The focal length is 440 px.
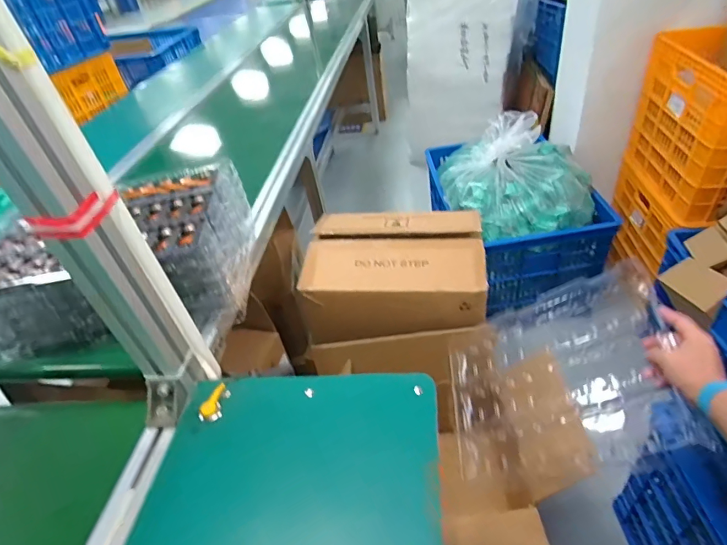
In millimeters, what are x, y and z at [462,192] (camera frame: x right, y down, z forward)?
(334, -267, 1438)

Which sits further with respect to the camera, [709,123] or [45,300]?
[709,123]

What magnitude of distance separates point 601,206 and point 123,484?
59.42 inches

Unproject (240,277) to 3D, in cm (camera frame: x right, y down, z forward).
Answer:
(-19.4, 0.7, 71.4)

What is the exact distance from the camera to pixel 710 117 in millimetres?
1168

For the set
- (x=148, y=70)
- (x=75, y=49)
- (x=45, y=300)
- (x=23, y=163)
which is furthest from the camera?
(x=148, y=70)

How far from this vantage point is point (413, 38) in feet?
7.88

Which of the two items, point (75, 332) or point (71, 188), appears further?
point (75, 332)

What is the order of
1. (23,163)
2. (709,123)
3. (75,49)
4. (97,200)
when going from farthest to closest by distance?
(75,49), (709,123), (97,200), (23,163)

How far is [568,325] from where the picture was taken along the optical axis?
70.6 centimetres

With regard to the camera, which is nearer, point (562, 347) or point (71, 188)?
point (71, 188)

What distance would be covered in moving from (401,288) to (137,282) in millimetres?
586

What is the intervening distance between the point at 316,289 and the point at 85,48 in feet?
6.15

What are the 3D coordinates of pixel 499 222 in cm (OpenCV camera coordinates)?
(43.1, -15.8, 133.9)

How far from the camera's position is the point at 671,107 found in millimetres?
1381

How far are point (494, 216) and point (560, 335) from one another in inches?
28.55

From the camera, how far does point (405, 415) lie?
0.53 metres

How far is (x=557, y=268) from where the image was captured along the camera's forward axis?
1434 mm

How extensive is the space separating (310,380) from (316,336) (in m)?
0.46

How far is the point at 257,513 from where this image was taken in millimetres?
506

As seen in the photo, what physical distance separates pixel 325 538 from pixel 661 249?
4.786 feet

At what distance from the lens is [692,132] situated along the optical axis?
126.7 cm

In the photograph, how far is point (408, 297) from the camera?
958mm
